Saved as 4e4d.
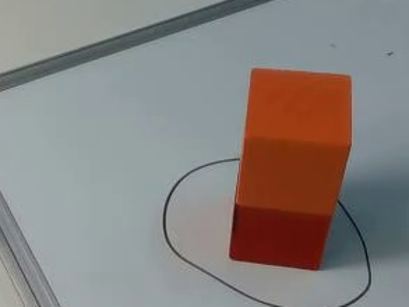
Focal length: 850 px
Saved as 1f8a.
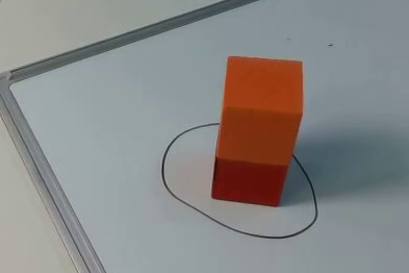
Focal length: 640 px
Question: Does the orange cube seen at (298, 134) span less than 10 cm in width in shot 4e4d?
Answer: Yes.

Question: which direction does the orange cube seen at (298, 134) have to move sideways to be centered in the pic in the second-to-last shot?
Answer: Left.

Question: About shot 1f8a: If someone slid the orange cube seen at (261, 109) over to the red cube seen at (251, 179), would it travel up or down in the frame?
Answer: Down.

